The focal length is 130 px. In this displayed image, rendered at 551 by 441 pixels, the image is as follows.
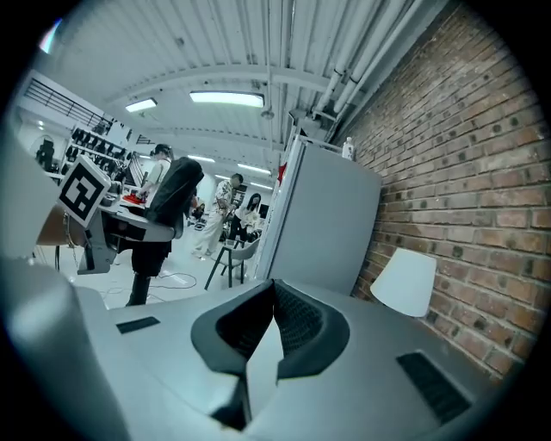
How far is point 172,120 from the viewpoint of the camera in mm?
2370

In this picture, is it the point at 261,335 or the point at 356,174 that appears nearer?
the point at 261,335

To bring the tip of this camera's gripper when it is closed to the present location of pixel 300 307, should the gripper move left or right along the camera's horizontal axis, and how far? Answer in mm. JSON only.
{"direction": "right", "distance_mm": 24}

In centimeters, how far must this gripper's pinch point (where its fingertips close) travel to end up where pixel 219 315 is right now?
5.6

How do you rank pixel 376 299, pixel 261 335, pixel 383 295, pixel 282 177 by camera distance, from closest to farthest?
pixel 261 335
pixel 383 295
pixel 376 299
pixel 282 177

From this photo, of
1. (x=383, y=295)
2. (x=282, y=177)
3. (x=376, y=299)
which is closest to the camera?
(x=383, y=295)

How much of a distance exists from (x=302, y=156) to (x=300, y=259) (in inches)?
19.91

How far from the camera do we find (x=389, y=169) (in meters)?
0.617

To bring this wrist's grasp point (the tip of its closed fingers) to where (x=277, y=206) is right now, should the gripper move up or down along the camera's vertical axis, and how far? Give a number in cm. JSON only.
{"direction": "up", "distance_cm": 10.8}

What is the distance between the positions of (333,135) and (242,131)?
82.89 inches

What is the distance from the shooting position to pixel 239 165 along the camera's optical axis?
368.2 centimetres

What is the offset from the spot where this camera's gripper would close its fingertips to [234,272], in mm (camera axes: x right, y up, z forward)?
(-629, -806, 1808)

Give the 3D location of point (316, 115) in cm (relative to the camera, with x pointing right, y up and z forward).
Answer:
(56.8, 140.4, 146.3)

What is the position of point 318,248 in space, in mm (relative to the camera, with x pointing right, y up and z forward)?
(215, -147, 606)

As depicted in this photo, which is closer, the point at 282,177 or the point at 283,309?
the point at 283,309

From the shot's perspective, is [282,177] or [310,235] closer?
[310,235]

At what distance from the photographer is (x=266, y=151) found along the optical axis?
126.67 inches

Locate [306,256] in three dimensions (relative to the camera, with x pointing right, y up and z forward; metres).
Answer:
(0.155, -0.184, 0.606)

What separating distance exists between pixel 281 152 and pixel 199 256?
2866 millimetres

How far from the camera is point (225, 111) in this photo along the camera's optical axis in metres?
2.083

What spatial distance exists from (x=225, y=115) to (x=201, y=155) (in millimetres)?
2034

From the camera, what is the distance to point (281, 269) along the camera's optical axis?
0.605 metres

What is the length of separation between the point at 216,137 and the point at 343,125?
9.622 feet

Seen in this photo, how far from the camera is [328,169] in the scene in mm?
597

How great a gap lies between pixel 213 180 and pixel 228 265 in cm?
360.2

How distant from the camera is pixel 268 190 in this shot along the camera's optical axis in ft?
13.668

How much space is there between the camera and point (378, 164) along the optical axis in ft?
2.394
